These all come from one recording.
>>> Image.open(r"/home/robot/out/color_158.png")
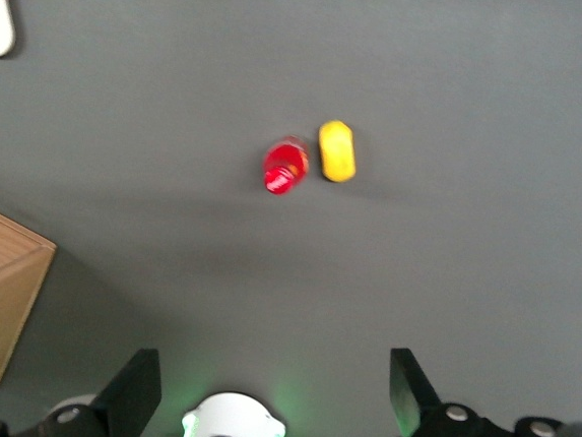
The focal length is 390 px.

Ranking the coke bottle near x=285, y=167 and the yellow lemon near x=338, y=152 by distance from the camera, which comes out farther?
The yellow lemon
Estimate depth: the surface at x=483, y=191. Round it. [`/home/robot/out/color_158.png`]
Around 57 cm
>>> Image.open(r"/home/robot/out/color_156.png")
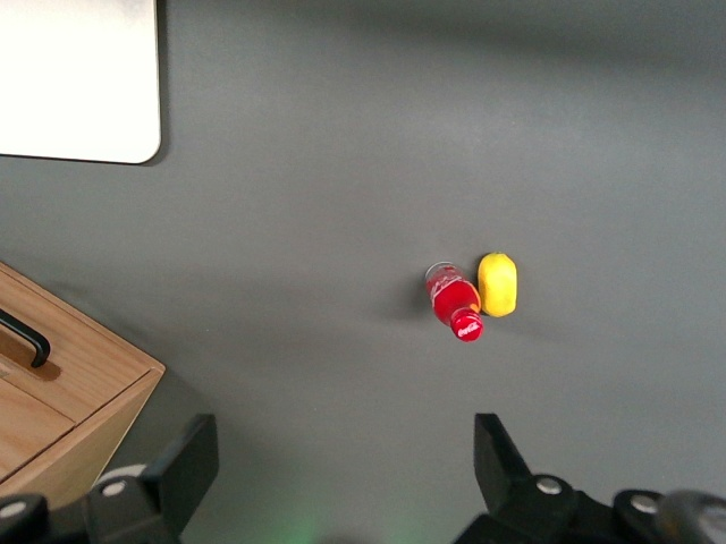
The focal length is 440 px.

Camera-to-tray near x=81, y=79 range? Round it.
Around 54 cm
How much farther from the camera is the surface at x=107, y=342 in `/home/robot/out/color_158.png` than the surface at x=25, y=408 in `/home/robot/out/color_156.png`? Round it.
25 cm
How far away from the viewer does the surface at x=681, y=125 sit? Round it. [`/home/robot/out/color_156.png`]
Around 53 cm
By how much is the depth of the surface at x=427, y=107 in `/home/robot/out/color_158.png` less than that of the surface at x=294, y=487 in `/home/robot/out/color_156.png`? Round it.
13 cm
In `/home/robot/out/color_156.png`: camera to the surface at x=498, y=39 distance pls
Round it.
Around 51 cm
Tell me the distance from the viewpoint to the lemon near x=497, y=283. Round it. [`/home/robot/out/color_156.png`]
Around 54 cm
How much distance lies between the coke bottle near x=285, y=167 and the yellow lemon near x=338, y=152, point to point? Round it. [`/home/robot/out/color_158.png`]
Around 13 cm
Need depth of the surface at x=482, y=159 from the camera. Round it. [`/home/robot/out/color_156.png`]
Around 55 cm
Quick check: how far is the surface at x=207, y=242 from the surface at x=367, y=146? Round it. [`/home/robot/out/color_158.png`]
Around 28 cm
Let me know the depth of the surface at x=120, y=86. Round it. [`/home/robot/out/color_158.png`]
Around 55 cm
